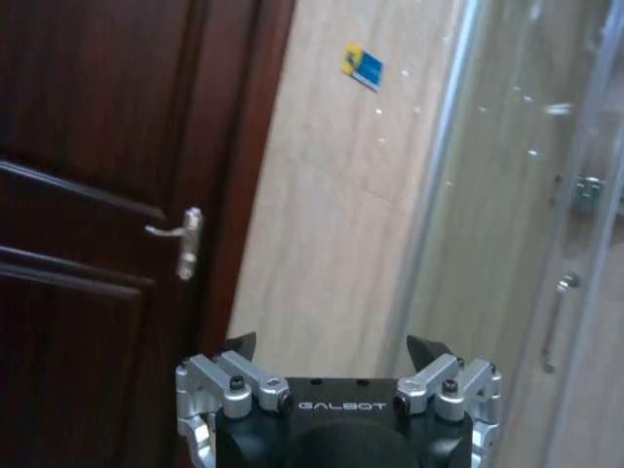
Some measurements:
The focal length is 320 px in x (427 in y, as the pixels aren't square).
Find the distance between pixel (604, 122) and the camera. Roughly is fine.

63 cm

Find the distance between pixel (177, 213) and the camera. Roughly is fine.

79 cm

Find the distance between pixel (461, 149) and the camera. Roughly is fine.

92 cm

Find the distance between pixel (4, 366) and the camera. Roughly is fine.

69 cm

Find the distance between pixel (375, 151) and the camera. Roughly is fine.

90 cm

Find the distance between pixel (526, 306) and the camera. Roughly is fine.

68 cm

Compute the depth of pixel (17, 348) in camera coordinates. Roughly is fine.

69 cm

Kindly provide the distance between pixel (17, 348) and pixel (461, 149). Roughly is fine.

116 cm

